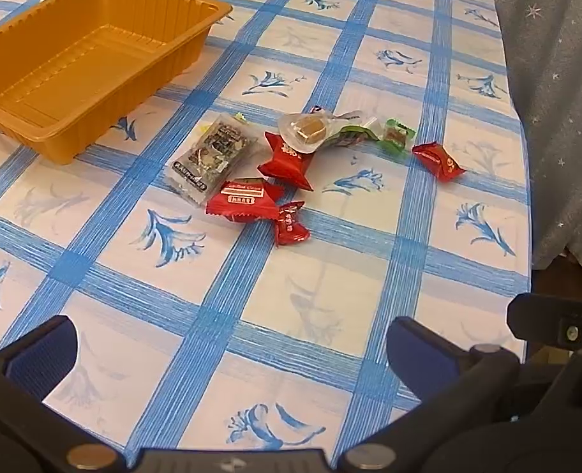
### How far into the scene is the surface at x=531, y=133, counting from the camera?
103.5 cm

### What distance separates the surface at x=297, y=382 from the camera?
29.7 cm

### Tell me how far it is between the surface at x=513, y=251 and the surface at x=252, y=253.
22.1 cm

### quick q: the surface at x=24, y=37 farther from cam than the surface at x=252, y=253? (Y/N)
Y

### As seen in the photo, which lies farther from the camera: the surface at x=179, y=20 or the surface at x=513, y=251?
the surface at x=179, y=20

### Checking: how far is the surface at x=396, y=154 from my camera right now?
43.2 cm

### Compute the norm of the vector from the surface at x=396, y=154 to the surface at x=297, y=382.
23.5 cm

